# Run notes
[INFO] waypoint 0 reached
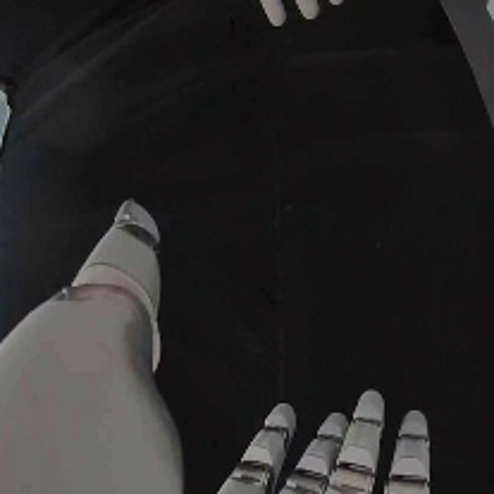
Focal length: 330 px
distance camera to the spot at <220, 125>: 82.2 centimetres
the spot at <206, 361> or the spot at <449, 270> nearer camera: the spot at <449, 270>
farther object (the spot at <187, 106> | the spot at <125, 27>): the spot at <125, 27>
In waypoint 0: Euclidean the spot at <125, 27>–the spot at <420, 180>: 113.9 centimetres
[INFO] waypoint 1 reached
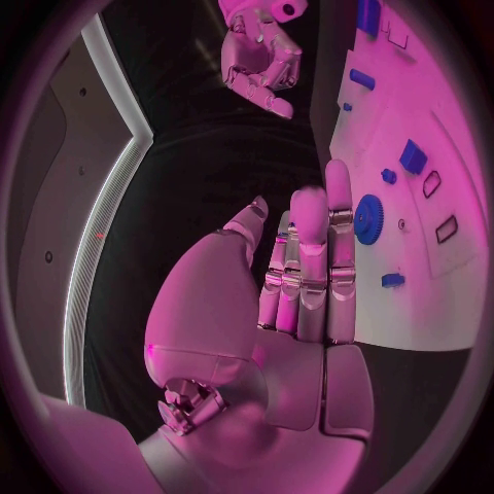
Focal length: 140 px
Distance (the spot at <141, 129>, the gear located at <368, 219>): 202.9 centimetres
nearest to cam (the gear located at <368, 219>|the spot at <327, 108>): the gear located at <368, 219>
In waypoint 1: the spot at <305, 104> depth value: 90.9 centimetres
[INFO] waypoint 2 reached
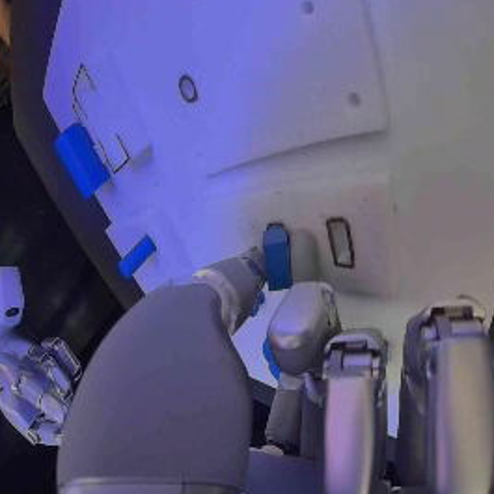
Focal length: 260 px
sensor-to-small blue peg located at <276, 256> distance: 12.9 centimetres
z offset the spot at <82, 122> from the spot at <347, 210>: 8.8 centimetres
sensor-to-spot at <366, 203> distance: 10.4 centimetres
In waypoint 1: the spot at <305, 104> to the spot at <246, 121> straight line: 53.7 centimetres
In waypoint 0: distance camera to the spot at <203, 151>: 81.4 centimetres
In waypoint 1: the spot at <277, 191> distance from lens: 72.8 centimetres
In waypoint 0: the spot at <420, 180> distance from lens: 62.0 centimetres
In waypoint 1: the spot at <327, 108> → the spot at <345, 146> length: 16.9 centimetres
